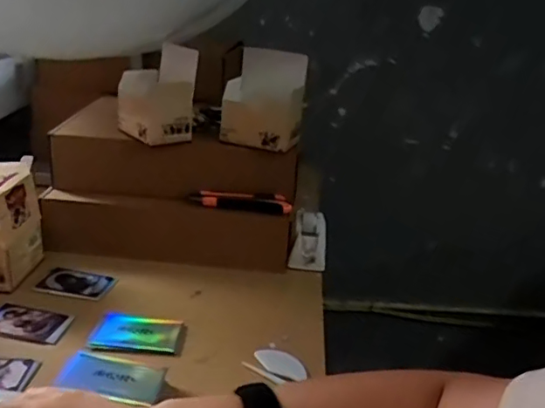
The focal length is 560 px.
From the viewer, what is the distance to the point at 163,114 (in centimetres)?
77.3

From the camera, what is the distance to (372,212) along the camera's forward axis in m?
1.52

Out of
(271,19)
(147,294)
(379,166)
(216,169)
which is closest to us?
(147,294)

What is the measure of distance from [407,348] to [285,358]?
1116 mm

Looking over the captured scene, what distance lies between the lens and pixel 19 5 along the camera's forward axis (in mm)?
694

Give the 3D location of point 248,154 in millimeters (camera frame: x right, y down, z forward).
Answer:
(-34, -70, 784)

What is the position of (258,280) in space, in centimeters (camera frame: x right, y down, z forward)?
(-1.9, 10.5, 76.3)

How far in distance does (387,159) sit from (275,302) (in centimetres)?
82.8

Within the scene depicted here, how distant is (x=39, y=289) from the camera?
0.70 meters

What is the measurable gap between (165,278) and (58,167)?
0.781 ft

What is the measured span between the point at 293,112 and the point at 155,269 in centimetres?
29.3

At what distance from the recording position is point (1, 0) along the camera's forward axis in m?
0.69

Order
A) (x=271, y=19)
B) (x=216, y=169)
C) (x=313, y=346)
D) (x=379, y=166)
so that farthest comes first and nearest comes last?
1. (x=379, y=166)
2. (x=271, y=19)
3. (x=216, y=169)
4. (x=313, y=346)

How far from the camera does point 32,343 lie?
2.001ft

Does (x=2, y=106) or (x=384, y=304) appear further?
(x=384, y=304)

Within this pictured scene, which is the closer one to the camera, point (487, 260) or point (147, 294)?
point (147, 294)

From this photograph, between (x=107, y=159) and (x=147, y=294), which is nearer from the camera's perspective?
(x=147, y=294)

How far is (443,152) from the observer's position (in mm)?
1361

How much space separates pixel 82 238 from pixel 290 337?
13.03 inches

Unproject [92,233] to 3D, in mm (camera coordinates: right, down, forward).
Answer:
(-250, 41, 770)

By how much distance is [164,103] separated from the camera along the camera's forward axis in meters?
0.78

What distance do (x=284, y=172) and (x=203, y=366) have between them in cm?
30.4

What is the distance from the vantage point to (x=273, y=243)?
789 millimetres
